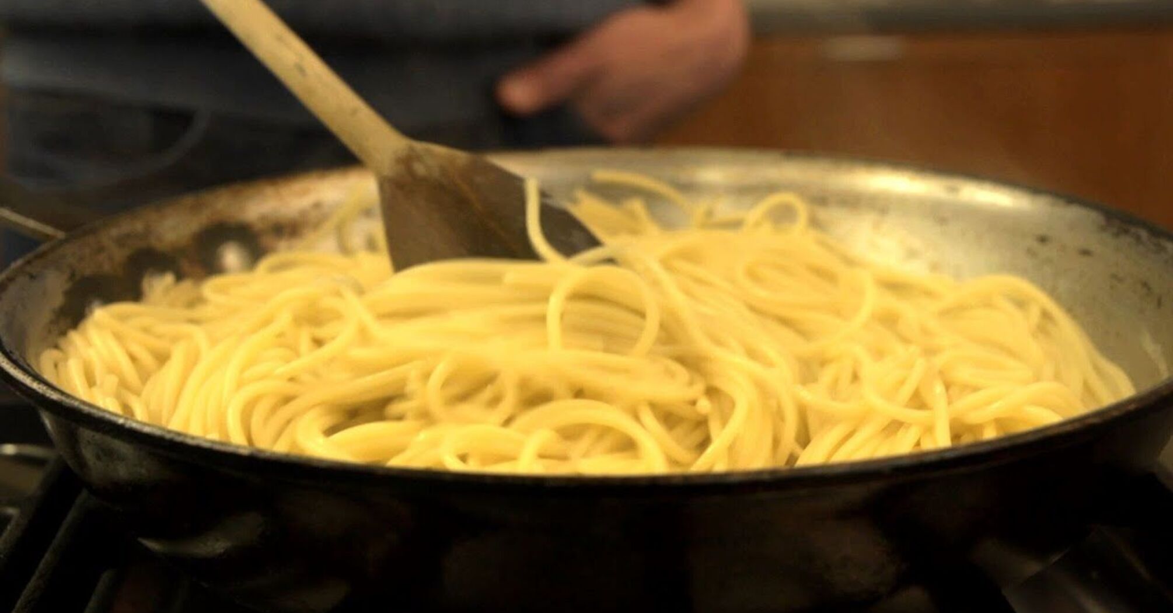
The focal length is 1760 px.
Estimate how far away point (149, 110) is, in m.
0.561
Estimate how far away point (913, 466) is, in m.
0.326
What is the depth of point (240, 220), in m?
0.502
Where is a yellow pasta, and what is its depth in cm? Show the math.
Position in the image: (596, 352)
Edge pixels: (46, 352), (1097, 352)
Apparent span = 1097 - 46 = 1051 px
True span ~ 26.0 cm
Depth = focal length * true span / apparent span = 1760 * 26.0 / 1051 = 43.5 cm
